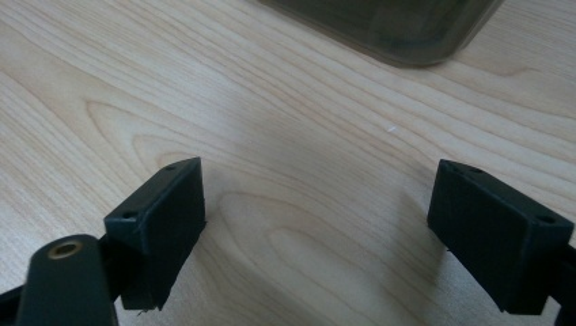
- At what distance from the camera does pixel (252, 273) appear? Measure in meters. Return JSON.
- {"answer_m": 0.093}
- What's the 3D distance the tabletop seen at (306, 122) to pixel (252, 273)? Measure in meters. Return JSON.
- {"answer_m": 0.061}
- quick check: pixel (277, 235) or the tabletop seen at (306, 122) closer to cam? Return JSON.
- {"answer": "pixel (277, 235)"}
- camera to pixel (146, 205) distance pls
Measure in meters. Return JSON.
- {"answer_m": 0.063}
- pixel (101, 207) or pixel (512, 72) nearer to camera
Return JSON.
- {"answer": "pixel (101, 207)"}
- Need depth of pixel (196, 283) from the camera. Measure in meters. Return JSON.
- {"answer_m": 0.092}
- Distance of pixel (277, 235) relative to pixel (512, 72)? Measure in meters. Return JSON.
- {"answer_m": 0.129}
